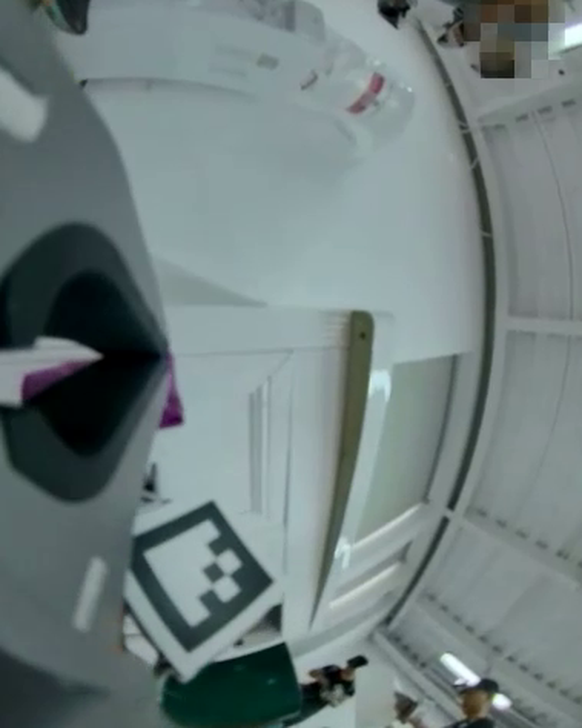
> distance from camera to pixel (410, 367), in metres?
1.427
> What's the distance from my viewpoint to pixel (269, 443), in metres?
0.293
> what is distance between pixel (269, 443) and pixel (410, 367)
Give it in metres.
1.399
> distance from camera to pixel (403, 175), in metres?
0.951
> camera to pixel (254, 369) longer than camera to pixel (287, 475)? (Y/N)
N
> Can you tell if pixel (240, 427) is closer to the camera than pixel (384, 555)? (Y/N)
Y
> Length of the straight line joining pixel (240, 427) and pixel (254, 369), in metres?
0.075
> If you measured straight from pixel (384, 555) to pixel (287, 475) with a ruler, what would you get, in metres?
2.111
